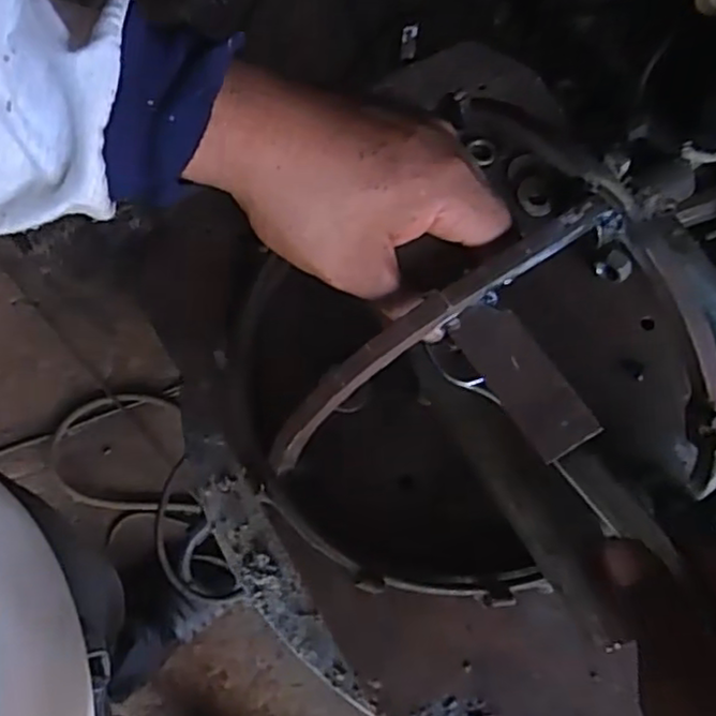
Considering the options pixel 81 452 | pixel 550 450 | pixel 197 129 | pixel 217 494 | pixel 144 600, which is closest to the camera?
pixel 197 129

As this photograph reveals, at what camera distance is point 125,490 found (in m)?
1.193

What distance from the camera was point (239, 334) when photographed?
40.8 centimetres

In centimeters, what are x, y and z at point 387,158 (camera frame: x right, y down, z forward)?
(1.1, -7.5, 28.0)

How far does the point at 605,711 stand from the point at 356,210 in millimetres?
259

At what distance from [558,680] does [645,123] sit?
0.344 m

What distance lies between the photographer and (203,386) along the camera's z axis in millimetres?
395

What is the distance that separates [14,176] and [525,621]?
0.294m

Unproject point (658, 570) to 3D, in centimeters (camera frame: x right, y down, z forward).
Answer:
(11.3, 8.0, 27.9)

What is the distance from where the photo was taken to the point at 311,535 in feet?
1.169

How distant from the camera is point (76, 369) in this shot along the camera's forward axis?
1.268m

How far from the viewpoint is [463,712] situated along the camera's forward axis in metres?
0.344

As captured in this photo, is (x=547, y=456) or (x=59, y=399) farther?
(x=59, y=399)

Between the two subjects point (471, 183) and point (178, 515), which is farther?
point (178, 515)

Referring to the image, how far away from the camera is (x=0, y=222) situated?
27.9 centimetres

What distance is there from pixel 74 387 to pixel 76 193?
3.523ft

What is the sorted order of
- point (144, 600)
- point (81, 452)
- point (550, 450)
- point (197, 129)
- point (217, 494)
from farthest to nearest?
1. point (81, 452)
2. point (144, 600)
3. point (217, 494)
4. point (550, 450)
5. point (197, 129)

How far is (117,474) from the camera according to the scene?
1.205 meters

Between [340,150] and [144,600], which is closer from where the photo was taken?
[340,150]

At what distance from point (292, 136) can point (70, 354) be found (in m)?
1.113

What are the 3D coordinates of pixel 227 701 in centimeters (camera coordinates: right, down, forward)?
(-19.1, 50.3, 108.9)

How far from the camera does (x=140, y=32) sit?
256mm

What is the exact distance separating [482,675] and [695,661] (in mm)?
122
